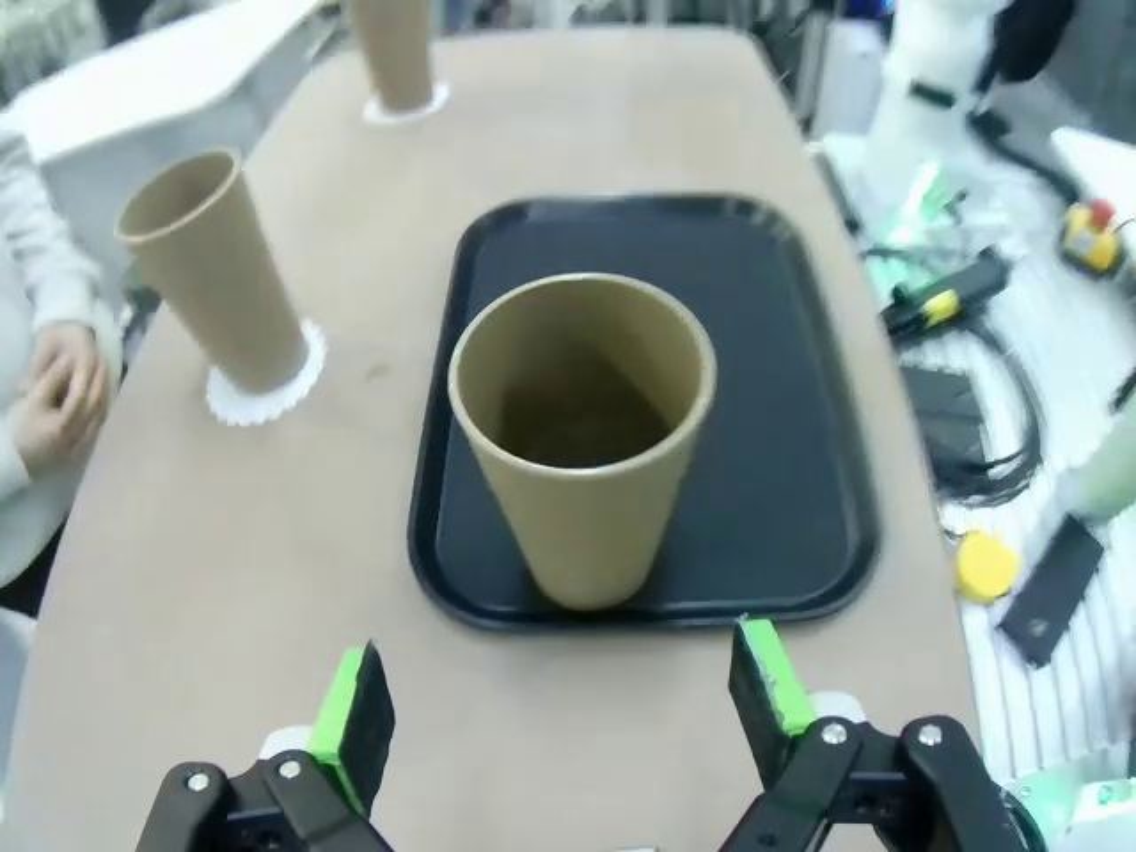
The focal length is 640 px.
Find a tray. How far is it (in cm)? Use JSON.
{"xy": [774, 531], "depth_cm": 34.3}
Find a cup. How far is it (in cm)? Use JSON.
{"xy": [190, 231], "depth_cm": 28.9}
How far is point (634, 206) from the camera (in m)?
0.49
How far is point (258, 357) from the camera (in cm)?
38.8
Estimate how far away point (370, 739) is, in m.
0.12
